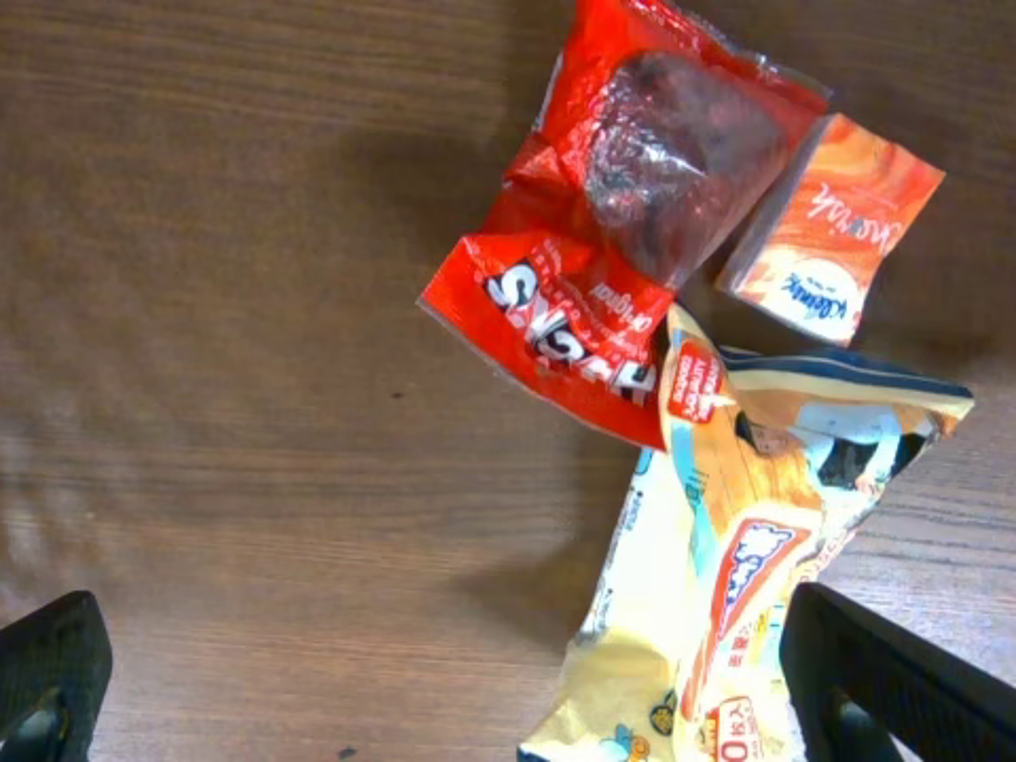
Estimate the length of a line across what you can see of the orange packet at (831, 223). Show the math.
Actual size ≈ 7.3 cm
Edge pixels: (779, 316), (881, 138)
Size in pixels = sqrt((881 - 779)^2 + (316 - 138)^2) = 205 px
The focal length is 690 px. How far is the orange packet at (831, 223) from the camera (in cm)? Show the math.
Distance = focal length * actual size / size in pixels = 690 * 7.3 / 205 = 24.6 cm
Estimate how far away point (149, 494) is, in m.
0.30
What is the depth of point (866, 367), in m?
0.26
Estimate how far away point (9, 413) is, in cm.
29.2
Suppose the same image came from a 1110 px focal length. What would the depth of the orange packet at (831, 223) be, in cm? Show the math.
Distance = focal length * actual size / size in pixels = 1110 * 7.3 / 205 = 39.5 cm
